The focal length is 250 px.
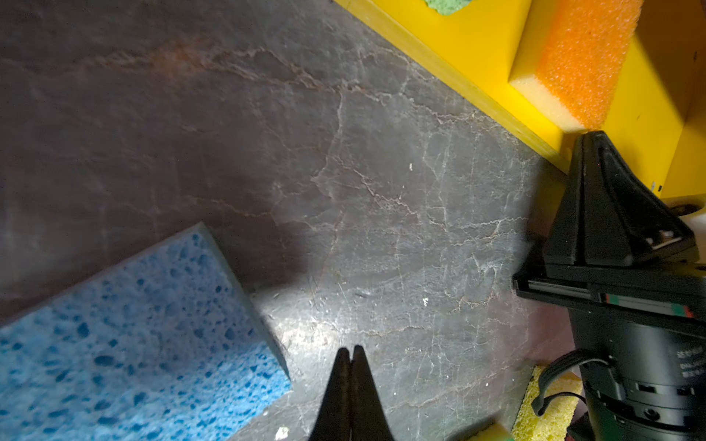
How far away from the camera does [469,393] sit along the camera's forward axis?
0.641ft

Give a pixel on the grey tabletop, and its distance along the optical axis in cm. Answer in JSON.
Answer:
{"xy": [236, 126], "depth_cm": 9.7}

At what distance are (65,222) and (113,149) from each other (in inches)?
1.04

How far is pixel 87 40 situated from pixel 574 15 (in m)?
0.207

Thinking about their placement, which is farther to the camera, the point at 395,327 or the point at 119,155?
the point at 395,327

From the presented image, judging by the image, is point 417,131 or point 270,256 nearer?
point 270,256

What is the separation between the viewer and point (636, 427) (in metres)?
0.139

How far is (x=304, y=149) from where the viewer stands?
11.0cm

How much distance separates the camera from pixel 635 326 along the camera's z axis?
0.442ft

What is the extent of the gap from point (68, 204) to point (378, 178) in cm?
11.7

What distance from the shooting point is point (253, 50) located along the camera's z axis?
0.095 meters

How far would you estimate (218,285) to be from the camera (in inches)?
3.50

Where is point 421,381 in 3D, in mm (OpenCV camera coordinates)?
(48, 103, 168)

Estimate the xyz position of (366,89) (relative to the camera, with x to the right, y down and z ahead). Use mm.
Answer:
(8, -57, 118)

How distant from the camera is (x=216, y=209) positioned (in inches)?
3.87

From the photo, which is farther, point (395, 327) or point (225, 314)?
point (395, 327)

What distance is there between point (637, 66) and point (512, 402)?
290 mm

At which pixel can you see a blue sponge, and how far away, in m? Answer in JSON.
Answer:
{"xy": [133, 344], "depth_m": 0.081}

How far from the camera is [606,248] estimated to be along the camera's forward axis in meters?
0.137
